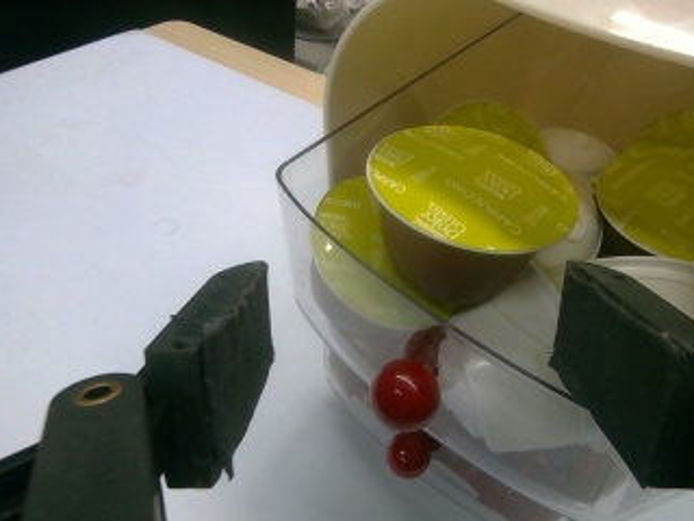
the surface at (341, 155) depth from viewpoint: 14.6 centimetres
more distant: the surface at (137, 87) or the surface at (135, 493): The surface at (137, 87)
closer to camera (the surface at (675, 359) vs the surface at (44, 224)): The surface at (675, 359)
the surface at (137, 87) ↔ the surface at (116, 276) distance: 24.2 centimetres
the surface at (90, 246) depth estimate: 32.5 centimetres
